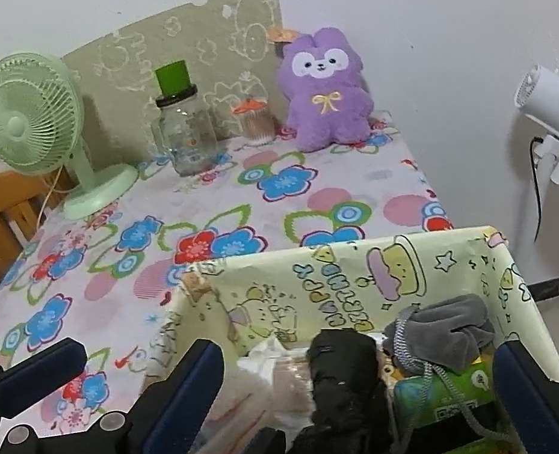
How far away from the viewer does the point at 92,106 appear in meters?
0.683

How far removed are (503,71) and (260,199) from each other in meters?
0.550

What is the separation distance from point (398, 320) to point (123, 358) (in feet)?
0.859

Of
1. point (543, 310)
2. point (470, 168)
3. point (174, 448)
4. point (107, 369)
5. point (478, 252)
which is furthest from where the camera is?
point (543, 310)

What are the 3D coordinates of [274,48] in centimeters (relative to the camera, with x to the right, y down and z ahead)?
(-2.2, -32.2, 61.8)

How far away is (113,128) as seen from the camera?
71.2 centimetres

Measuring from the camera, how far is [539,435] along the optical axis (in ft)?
0.199

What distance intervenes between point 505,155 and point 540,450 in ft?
2.633

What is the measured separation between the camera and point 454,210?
78.8cm

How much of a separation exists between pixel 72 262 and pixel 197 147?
0.870 feet

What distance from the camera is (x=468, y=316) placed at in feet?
0.546

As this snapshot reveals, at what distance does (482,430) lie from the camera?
137mm

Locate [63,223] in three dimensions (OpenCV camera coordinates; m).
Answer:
(-0.416, -0.011, 0.620)

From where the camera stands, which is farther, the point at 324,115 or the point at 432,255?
the point at 324,115

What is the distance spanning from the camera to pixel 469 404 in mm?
149

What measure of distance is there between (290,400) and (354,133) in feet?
1.429

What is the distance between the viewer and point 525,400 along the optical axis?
0.232ft

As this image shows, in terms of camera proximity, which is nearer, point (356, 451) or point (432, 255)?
point (356, 451)

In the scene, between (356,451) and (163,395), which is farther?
(356,451)

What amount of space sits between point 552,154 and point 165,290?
65.3 cm

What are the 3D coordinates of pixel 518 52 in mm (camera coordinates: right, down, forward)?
(455, -364, 566)

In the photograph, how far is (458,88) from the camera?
63.0 cm

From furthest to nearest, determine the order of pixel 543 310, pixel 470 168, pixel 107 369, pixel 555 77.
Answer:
pixel 543 310
pixel 470 168
pixel 555 77
pixel 107 369
